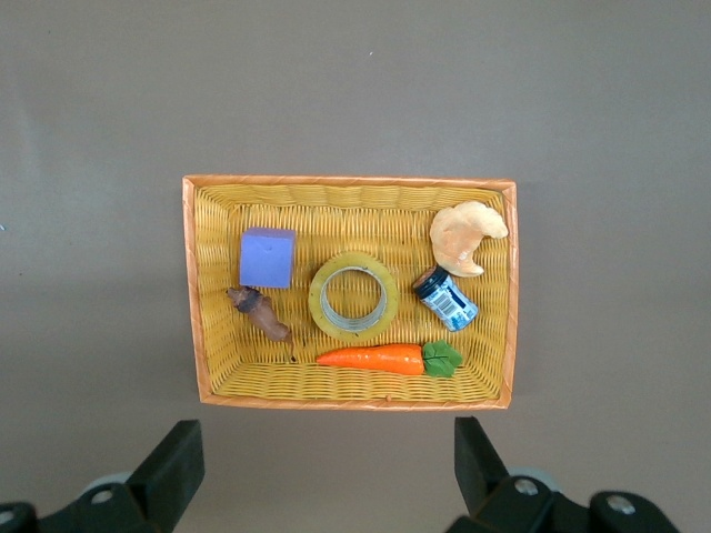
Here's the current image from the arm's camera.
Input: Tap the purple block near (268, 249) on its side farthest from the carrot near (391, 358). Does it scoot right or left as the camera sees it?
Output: right
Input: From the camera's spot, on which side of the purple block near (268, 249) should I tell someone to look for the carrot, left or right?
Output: right
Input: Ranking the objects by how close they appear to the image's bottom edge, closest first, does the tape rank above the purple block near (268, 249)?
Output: yes
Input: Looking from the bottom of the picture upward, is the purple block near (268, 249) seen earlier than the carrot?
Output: no
